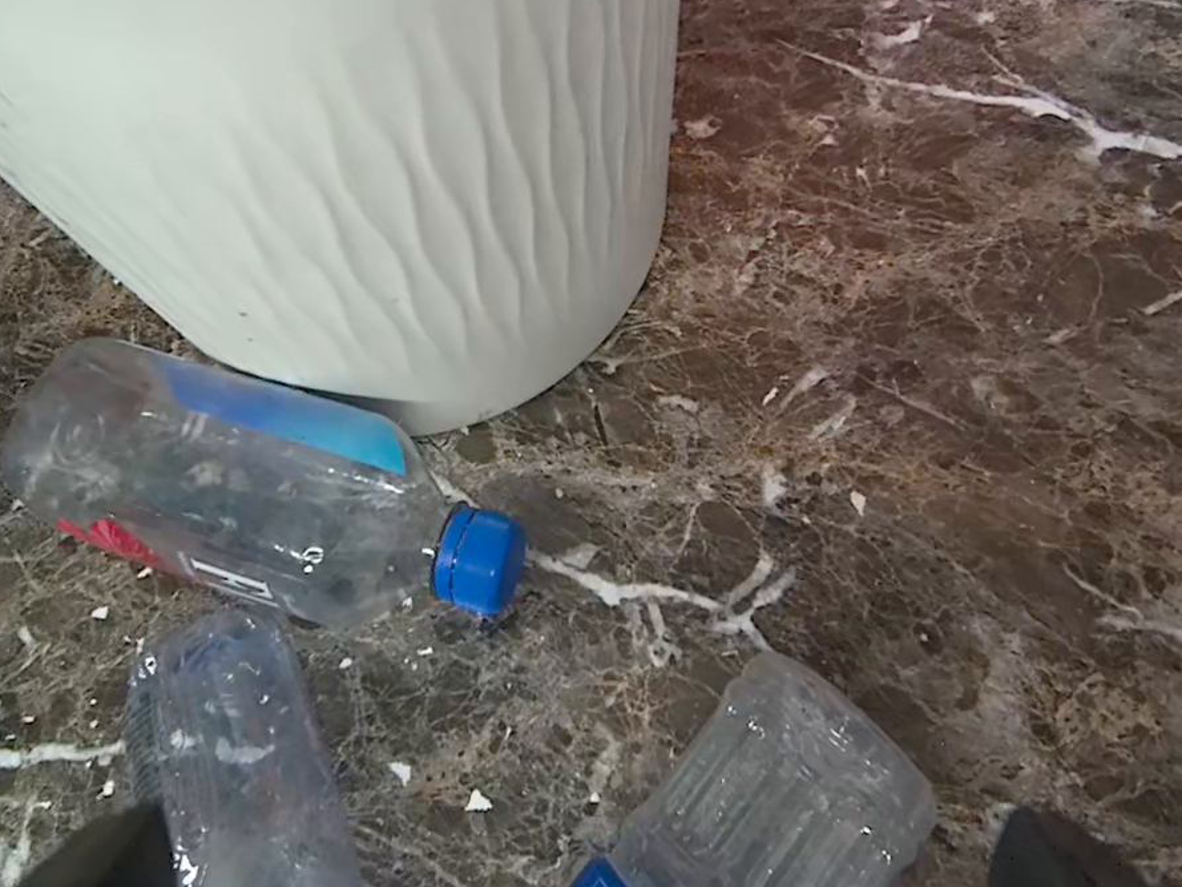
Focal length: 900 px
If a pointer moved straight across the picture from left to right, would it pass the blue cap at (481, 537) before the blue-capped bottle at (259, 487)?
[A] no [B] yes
[A] no
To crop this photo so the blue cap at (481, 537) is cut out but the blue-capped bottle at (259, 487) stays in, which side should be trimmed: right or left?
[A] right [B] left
[A] right
